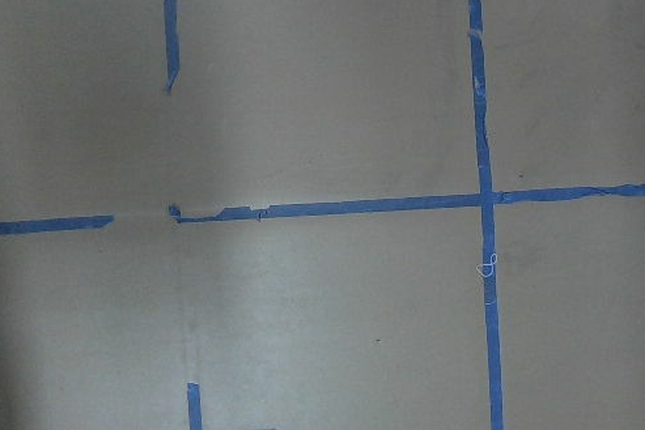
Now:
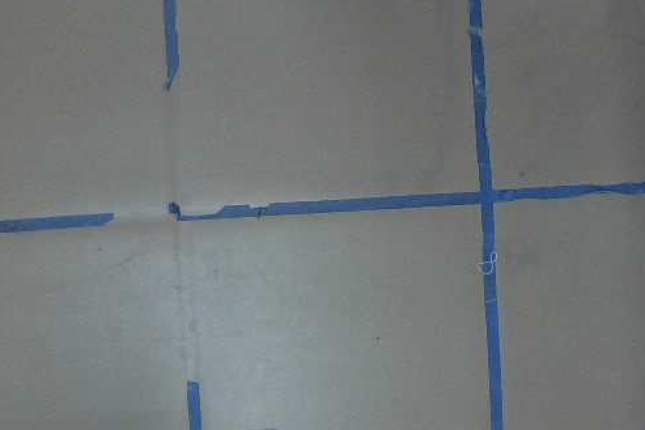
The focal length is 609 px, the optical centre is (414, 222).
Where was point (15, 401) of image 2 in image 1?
[15, 403]
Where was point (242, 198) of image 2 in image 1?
[243, 199]
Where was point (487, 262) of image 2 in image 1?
[487, 264]
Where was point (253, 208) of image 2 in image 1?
[253, 210]
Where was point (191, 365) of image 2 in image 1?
[192, 366]
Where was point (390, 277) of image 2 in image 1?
[390, 279]
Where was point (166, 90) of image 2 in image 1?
[167, 93]
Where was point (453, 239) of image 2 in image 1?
[453, 241]
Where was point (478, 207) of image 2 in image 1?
[478, 209]
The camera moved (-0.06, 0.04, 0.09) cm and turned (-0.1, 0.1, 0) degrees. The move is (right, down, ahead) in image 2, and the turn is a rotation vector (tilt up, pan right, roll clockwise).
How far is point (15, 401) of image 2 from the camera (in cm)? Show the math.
Same point in image 1: (15, 403)
Lens distortion: small
Without the rotation = (15, 403) rotated by (0.1, -0.1, 0) degrees = (14, 402)
Disparity in x = 14 − 15 = -1 px, too small to triangulate
Depth ≈ 49.7 cm
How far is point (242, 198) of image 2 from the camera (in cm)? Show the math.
Same point in image 1: (243, 199)
Lens distortion: small
Without the rotation = (243, 199) rotated by (0.1, -0.1, 0) degrees = (242, 198)
Disparity in x = 242 − 242 = 0 px, too small to triangulate
Depth ≈ 48.9 cm
